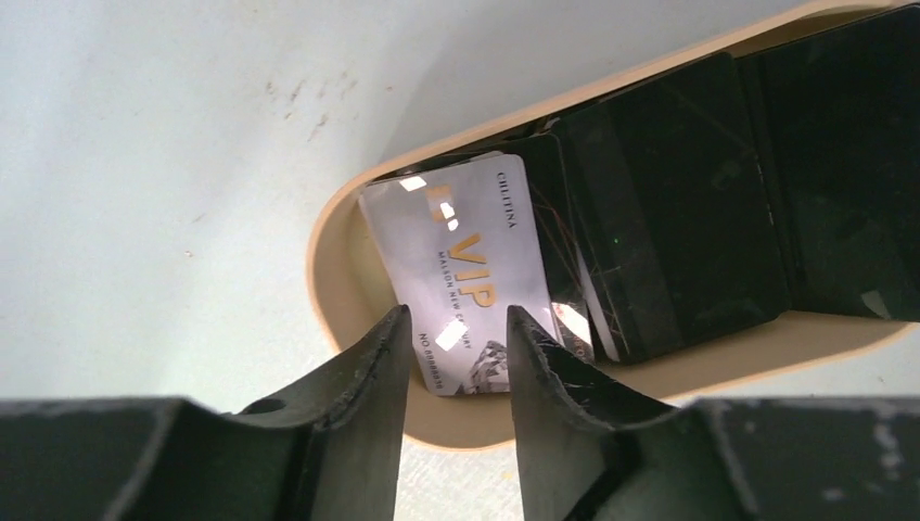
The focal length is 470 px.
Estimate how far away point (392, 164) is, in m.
0.14
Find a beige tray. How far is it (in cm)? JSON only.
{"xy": [464, 422], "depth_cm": 17.0}
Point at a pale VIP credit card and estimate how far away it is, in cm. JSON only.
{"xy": [448, 216], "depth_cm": 15.3}
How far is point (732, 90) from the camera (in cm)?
13.1
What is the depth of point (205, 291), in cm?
19.8
